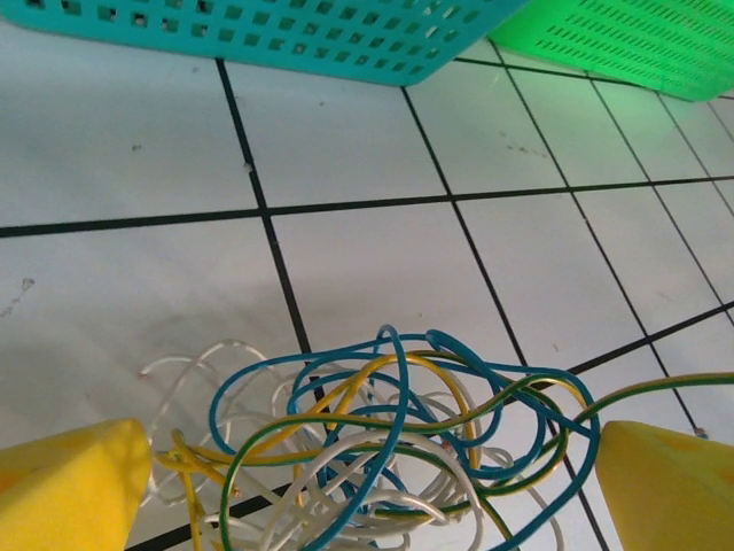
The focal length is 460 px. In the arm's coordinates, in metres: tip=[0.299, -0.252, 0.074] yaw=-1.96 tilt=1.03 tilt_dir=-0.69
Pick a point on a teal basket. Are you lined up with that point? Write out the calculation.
Teal basket: pixel (393, 43)
Going straight down, the gripper lands at: (281, 470)
Error right in the image ≈ 0.022 m
Error up in the image ≈ 0.175 m
Image right, in the arm's axes = (cos(yaw), sin(yaw)) = (cos(-1.96), sin(-1.96)) = (-0.379, -0.925)
Image up, in the arm's axes = (-sin(yaw), cos(yaw)) = (0.925, -0.379)
Move = error right * image right + error up * image up = 0.022 * (-0.379, -0.925) + 0.175 * (0.925, -0.379) = (0.154, -0.087) m
New position = tip + move = (0.299, -0.252) + (0.154, -0.087) = (0.453, -0.339) m
Length of the move = sqrt(0.154^2 + (-0.087)^2) = 0.177 m
Lined up (within 0.02 m)? 0.177 >= 0.02, so no
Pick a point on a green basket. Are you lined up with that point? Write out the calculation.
Green basket: pixel (671, 46)
Going straight down, the gripper lands at: (281, 470)
Error right in the image ≈ 0.245 m
Error up in the image ≈ 0.291 m
Image right, in the arm's axes = (cos(yaw), sin(yaw)) = (cos(-1.96), sin(-1.96)) = (-0.379, -0.925)
Image up, in the arm's axes = (-sin(yaw), cos(yaw)) = (0.925, -0.379)
Move = error right * image right + error up * image up = 0.245 * (-0.379, -0.925) + 0.291 * (0.925, -0.379) = (0.176, -0.337) m
New position = tip + move = (0.299, -0.252) + (0.176, -0.337) = (0.475, -0.589) m
Length of the move = sqrt(0.176^2 + (-0.337)^2) = 0.380 m
Lined up (within 0.02 m)? 0.380 >= 0.02, so no
